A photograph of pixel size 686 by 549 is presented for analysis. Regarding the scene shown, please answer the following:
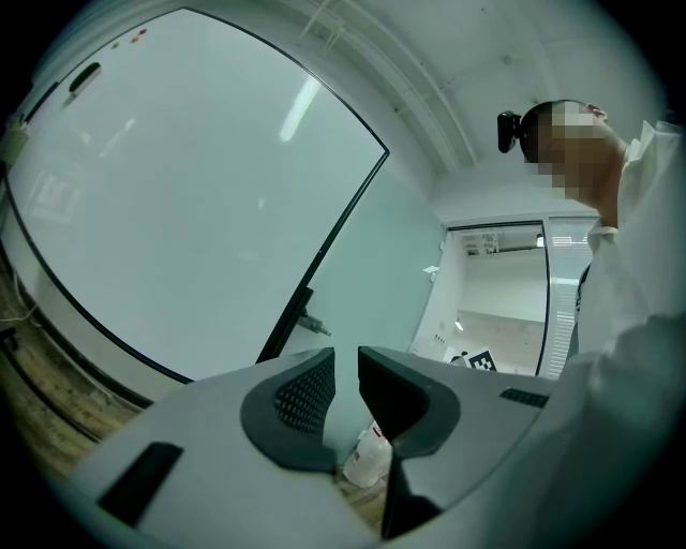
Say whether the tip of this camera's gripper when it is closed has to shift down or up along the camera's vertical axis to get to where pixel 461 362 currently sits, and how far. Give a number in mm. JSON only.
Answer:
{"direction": "down", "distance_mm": 88}

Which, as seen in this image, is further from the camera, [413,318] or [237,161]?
[413,318]

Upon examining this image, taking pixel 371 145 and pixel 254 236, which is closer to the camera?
pixel 254 236

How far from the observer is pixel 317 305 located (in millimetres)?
880

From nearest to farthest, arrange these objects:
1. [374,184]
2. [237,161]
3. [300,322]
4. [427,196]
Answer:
[237,161] → [300,322] → [374,184] → [427,196]

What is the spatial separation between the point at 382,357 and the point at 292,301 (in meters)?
0.30

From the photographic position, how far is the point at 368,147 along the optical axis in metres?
0.47

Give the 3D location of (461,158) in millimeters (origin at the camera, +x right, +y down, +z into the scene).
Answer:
(1363, -1322, 1421)

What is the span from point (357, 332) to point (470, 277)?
2390 mm

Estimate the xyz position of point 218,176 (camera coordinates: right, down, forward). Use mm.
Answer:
(-251, -188, 245)

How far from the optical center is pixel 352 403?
0.91 meters

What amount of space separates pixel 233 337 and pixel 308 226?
0.959ft

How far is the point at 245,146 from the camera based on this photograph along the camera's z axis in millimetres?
266

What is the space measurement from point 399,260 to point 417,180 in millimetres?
1012

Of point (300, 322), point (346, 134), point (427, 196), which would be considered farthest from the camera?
point (427, 196)

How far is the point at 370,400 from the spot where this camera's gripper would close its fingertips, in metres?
0.04

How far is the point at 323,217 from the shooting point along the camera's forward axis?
0.39 m

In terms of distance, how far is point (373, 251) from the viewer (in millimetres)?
1043

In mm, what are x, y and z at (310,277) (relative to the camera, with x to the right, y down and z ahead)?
(-82, 15, 375)

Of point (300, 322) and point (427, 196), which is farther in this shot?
point (427, 196)

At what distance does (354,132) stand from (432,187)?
1.66 metres

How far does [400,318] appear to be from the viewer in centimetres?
109.3

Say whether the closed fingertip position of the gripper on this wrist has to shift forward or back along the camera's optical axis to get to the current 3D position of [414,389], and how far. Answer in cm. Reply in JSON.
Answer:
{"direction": "back", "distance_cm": 5.3}

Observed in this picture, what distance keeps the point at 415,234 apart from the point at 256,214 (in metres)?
1.16

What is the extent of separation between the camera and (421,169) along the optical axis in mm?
1520

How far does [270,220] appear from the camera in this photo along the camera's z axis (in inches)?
12.47

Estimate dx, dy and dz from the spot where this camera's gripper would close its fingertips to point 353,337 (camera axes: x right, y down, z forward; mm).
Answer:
(43, 361, 852)
